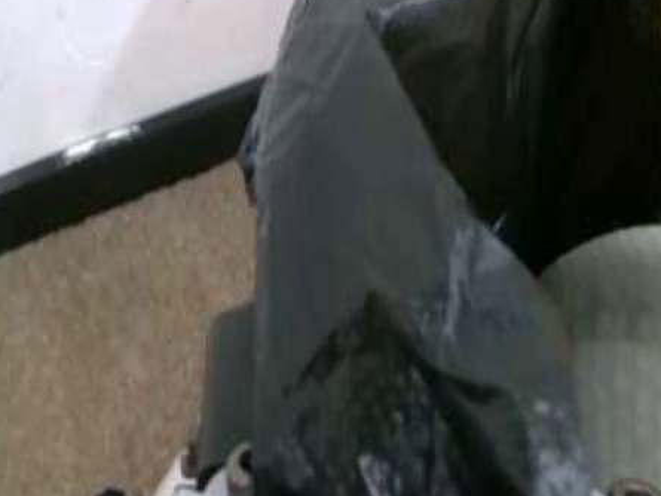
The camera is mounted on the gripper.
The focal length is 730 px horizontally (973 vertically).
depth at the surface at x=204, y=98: 53 cm
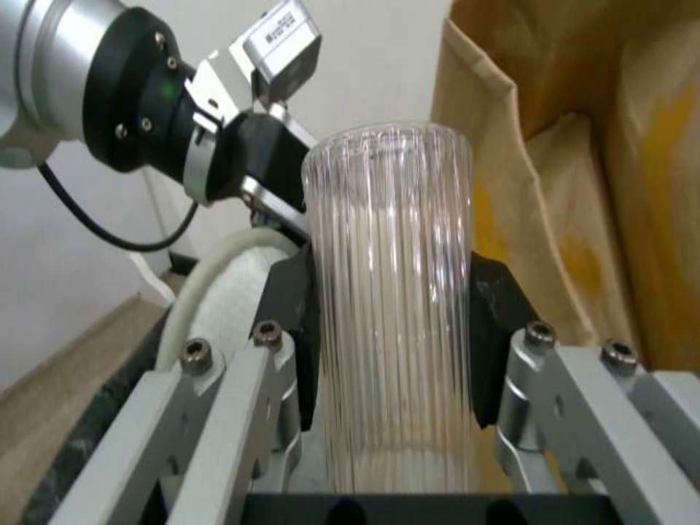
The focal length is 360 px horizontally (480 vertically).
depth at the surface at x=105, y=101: 19 cm
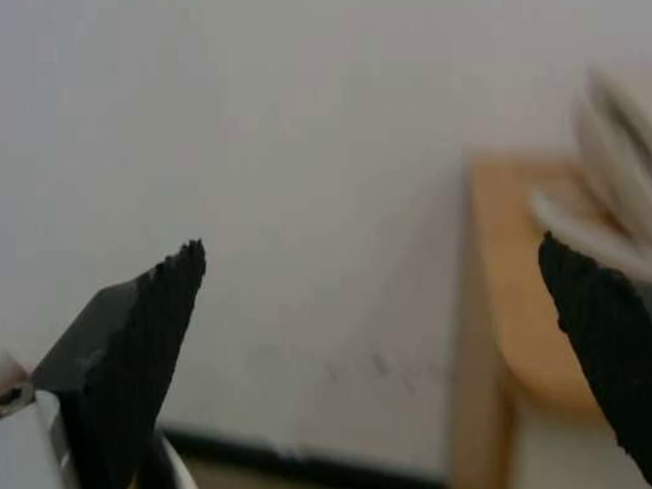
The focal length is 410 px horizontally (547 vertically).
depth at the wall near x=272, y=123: 58 cm
